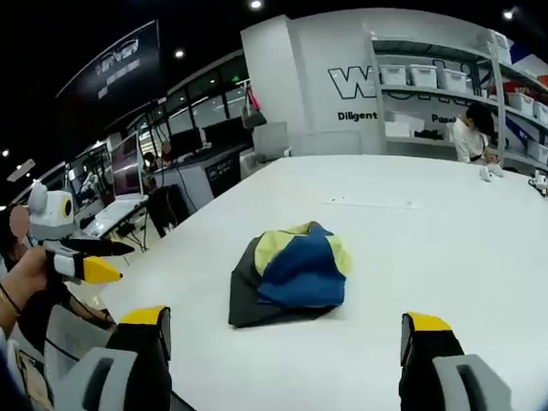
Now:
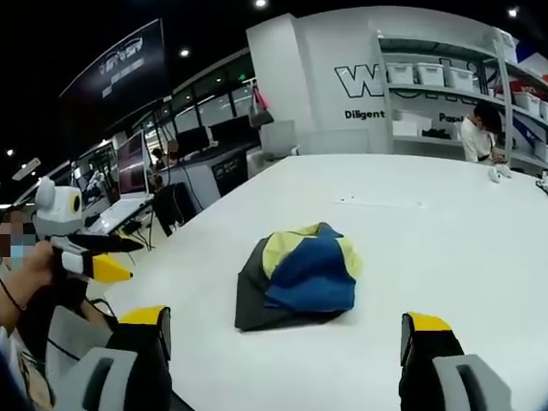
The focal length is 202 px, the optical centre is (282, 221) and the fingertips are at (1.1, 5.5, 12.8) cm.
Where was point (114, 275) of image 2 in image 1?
[104, 276]
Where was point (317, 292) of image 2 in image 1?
[307, 288]
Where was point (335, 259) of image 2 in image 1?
[325, 256]
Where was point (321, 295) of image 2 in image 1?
[312, 291]
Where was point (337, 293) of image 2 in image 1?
[327, 289]
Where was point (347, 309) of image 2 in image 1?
[337, 304]
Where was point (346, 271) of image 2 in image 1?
[336, 268]
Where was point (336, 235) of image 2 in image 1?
[326, 233]
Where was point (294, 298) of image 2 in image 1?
[285, 295]
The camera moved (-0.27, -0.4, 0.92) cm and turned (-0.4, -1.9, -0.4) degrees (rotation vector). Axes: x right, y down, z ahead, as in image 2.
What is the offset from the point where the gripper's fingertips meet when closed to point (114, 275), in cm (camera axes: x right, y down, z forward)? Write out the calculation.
In image 1: (104, 276)
Lens distortion: too large to triangulate
Depth ≈ 15.7 cm
Right of the camera ≈ -18.3 cm
Down from the camera ≈ 6.0 cm
Offset = (right, down, depth) - fingertips = (-18.3, 6.0, 15.7) - (1.1, 5.5, 12.8) = (-19.4, 0.5, 2.9) cm
Would closing now pinch that exact spot? no
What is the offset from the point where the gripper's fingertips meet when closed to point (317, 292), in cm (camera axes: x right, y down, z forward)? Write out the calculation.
In image 1: (307, 288)
Lens distortion: small
Corrected for the turn = (307, 288) rotated by (0.4, 1.9, 0.4) degrees = (313, 287)
Disparity in y = 287 - 292 = -5 px, too small to triangulate
Depth ≈ 26.6 cm
Right of the camera ≈ 4.9 cm
Down from the camera ≈ 9.9 cm
Offset = (right, down, depth) - fingertips = (4.9, 9.9, 26.6) - (1.1, 5.5, 12.8) = (3.8, 4.4, 13.8) cm
Would closing now pinch that exact spot? no
